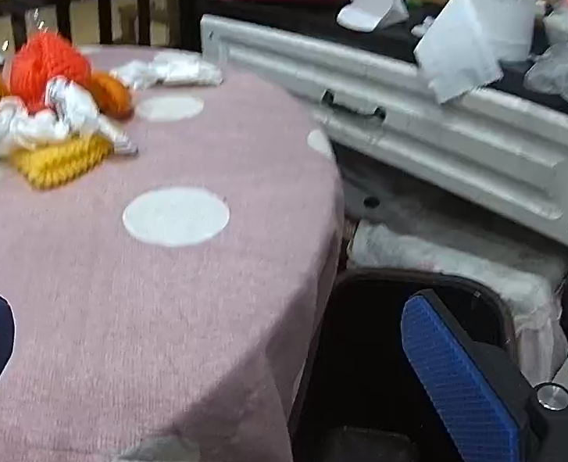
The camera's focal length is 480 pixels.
Is point (457, 252) located more distant from the camera compared to point (323, 288)? (yes/no)
yes
Say the depth of point (398, 198). Reply in plain English.
Point (398, 198) is at a depth of 33.2 in.
How far does point (398, 198) sit from point (267, 453)? Reply in plain English.
Between point (267, 453) and point (398, 198), the distance is 25.7 in.
